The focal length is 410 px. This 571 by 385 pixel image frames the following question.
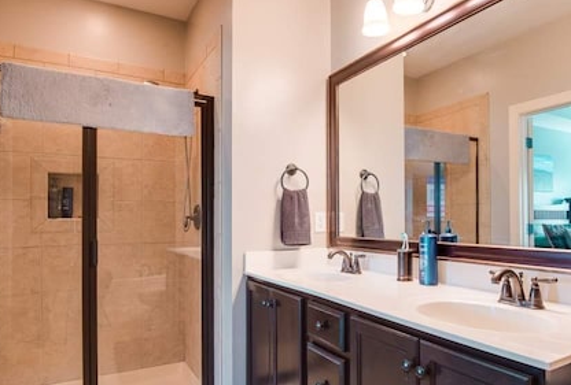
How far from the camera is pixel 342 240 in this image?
235 cm

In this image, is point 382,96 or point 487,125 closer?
point 487,125

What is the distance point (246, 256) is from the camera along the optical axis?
7.37 ft

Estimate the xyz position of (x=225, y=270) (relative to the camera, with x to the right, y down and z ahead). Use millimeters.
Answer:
(-313, 433, 2266)

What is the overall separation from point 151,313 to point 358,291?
190 centimetres

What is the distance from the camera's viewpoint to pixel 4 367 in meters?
2.73

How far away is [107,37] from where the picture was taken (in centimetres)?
321

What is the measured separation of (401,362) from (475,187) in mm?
819

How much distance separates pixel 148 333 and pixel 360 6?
2.50m

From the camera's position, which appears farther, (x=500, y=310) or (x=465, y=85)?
(x=465, y=85)

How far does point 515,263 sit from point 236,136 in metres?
1.52

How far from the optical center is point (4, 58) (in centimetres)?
295

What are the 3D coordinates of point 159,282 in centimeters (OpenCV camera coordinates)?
(-85, 64, 294)

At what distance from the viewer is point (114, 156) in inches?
107

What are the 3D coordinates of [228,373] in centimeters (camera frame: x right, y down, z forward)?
(-30, 99, 222)

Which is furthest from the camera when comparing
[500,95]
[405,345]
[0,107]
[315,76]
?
[315,76]

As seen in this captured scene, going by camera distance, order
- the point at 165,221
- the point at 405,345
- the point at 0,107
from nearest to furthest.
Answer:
1. the point at 405,345
2. the point at 0,107
3. the point at 165,221

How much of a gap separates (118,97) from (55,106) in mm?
279

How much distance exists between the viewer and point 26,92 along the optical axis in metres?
2.14

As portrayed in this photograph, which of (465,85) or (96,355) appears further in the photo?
(96,355)

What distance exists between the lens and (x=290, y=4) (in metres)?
2.49

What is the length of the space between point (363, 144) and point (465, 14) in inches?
33.1

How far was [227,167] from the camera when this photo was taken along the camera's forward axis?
2.31 meters
